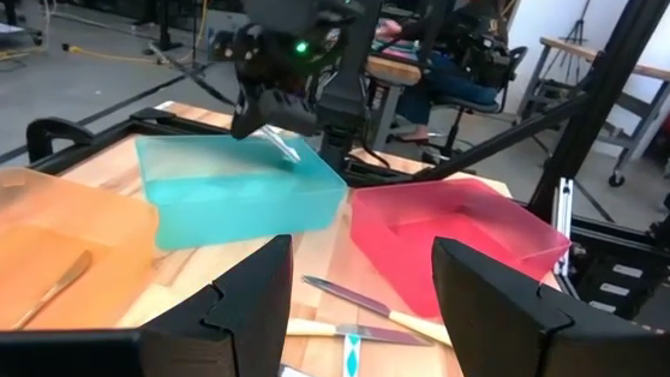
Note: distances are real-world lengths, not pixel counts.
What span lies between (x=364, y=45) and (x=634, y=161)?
14.937 feet

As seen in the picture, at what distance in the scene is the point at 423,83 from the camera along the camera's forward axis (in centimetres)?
231.5

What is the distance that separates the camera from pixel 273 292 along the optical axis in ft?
0.265

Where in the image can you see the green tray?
[249,199]

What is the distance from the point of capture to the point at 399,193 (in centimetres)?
57.1

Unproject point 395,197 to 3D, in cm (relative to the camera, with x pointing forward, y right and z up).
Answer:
(57.0, 8.8, -1.3)

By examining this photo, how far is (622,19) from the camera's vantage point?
520 mm

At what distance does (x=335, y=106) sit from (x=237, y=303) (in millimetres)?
564

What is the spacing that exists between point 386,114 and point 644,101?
2746mm

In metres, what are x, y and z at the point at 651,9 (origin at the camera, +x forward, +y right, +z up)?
(0.502, 0.407, 0.231)

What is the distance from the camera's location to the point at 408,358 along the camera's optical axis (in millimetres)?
386

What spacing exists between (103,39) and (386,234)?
487.4 cm

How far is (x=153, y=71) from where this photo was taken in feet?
11.929

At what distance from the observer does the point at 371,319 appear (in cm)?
42.2

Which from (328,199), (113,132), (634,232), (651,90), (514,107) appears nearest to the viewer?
(328,199)

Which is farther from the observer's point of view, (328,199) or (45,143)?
(45,143)

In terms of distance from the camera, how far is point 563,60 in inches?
172.97

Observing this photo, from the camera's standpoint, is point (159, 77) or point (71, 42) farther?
point (71, 42)
